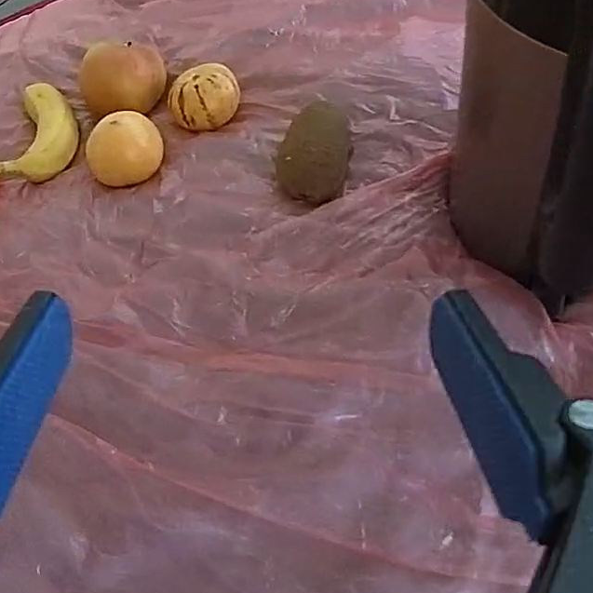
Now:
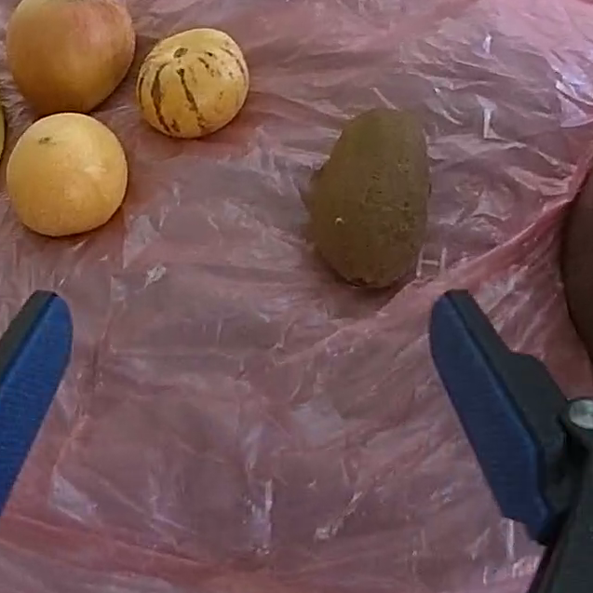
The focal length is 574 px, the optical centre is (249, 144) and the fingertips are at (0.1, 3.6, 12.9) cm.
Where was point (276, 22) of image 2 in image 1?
[258, 60]
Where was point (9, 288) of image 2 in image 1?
[88, 213]
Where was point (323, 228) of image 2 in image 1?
[281, 168]
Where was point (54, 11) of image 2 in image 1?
[112, 54]
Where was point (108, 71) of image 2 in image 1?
[149, 93]
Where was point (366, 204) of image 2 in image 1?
[303, 149]
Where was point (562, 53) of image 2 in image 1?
[451, 66]
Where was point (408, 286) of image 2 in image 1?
[335, 200]
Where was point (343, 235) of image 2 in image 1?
[292, 169]
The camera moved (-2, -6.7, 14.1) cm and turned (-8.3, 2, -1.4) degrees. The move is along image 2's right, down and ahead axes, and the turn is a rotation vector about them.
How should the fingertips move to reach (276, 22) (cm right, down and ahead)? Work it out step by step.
Match in image 1: (258, 60)
Lens distortion: small
Corrected for the turn = (258, 60) rotated by (8.3, -2, 1.4) degrees = (241, -27)
Parallax in y = -27 - 22 = -49 px
Pixels from centre = -27 - 144 = -171 px
Depth = (focal length × move down - pixels from centre × move ahead) / parallax = (574 × (-6.7) - (-171) × 14.1) / (-49) = (-3845.8 - (-2411.1)) / (-49) = -1434.7 / (-49) = 29.3 cm
Right of the camera ≈ 1.4 cm
Down from the camera ≈ -6.4 cm
Offset = (right, down, depth) - fingertips = (1.4, -6.4, 29.3) - (0.1, 3.6, 12.9) = (1.3, -10.0, 16.4) cm
Between the fingers? no
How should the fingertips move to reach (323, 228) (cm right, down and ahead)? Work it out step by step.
Match in image 1: (281, 168)
Lens distortion: small
Corrected for the turn = (281, 168) rotated by (8.3, -2, 1.4) degrees = (261, 85)
Parallax in y = 85 - 228 = -143 px
Pixels from centre = 85 - 144 = -59 px
Depth = (focal length × move down - pixels from centre × move ahead) / parallax = (574 × (-6.7) - (-59) × 14.1) / (-143) = (-3845.8 - (-831.9)) / (-143) = -3013.9 / (-143) = 21.1 cm
Right of the camera = (x - centre x) × depth / focal length = (323 - 249) × 21.1 / 574 = 2.7 cm
Down from the camera = (y - centre y) × depth / focal length = (228 - 144) × 21.1 / 574 = 3.1 cm
Offset = (right, down, depth) - fingertips = (2.7, 3.1, 21.1) - (0.1, 3.6, 12.9) = (2.6, -0.5, 8.2) cm
Between the fingers? no
